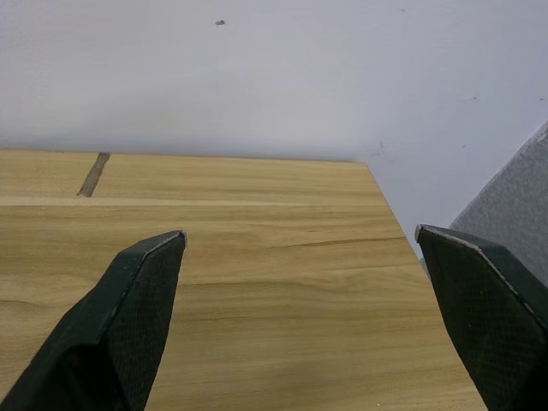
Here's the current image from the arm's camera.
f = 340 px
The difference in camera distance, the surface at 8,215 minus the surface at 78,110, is -5.4 centimeters.
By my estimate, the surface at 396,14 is 23.9 centimeters from the camera.
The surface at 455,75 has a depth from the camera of 29.0 centimeters.
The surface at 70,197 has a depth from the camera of 21.1 centimeters.
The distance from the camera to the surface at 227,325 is 17.7 centimeters.
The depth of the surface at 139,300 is 6.9 centimeters.
